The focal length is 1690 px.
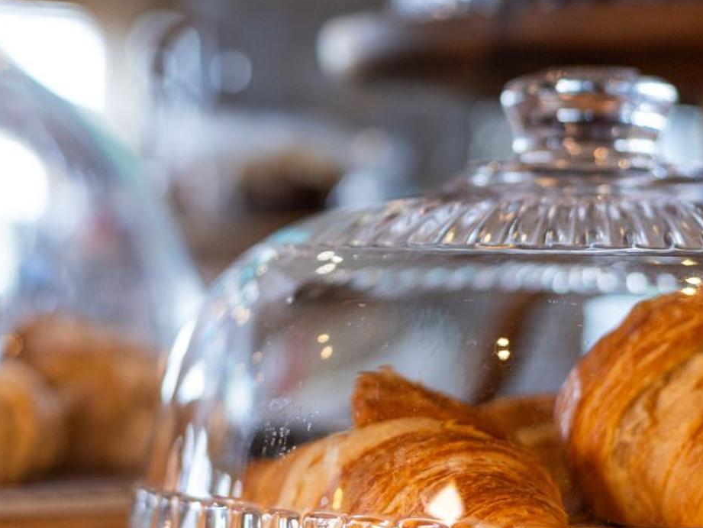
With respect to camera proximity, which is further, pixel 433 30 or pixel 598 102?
pixel 433 30

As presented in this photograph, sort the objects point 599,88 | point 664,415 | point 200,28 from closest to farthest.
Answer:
point 664,415
point 599,88
point 200,28

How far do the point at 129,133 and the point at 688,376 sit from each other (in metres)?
4.60

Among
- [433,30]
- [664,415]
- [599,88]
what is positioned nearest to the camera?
[664,415]

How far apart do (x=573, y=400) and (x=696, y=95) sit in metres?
0.68

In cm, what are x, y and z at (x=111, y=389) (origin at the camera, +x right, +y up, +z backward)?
(-11, -6, -76)

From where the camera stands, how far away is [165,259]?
948 mm

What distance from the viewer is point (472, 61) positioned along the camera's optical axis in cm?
103

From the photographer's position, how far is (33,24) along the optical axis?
5159mm

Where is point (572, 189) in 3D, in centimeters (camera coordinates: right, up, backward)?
(7, 3, -57)

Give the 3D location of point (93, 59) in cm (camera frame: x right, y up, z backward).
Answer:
(-81, 64, -526)

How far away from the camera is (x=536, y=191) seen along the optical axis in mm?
577

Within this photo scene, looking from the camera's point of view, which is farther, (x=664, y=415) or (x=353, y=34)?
(x=353, y=34)

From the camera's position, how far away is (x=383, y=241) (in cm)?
57

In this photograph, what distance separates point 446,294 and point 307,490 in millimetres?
82

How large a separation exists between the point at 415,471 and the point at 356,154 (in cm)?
255

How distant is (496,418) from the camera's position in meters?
0.51

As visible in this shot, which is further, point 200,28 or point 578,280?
point 200,28

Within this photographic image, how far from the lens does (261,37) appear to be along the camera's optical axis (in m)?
4.41

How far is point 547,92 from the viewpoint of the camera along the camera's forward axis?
0.59 meters

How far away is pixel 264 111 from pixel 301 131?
1.36m

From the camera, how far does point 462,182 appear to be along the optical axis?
0.61m

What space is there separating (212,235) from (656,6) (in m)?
1.68
